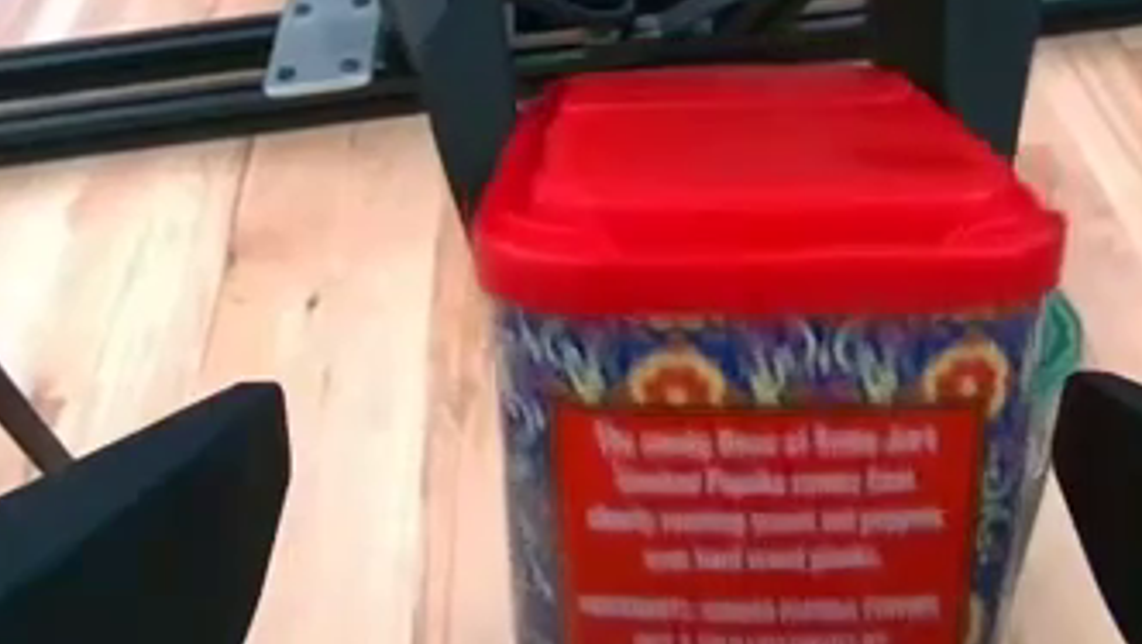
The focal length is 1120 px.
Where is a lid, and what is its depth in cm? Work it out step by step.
Position in the image: (758, 191)
Endpoints: (490, 191), (1026, 191)
Size in the image = 1026 - 490 = 536 px
Physical size ≈ 4.0 cm
Distance = focal length * physical size / size in the image = 1120 * 4.0 / 536 = 8.4 cm
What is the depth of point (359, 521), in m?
0.369
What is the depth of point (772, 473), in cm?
8.1
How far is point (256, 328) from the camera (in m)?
0.438
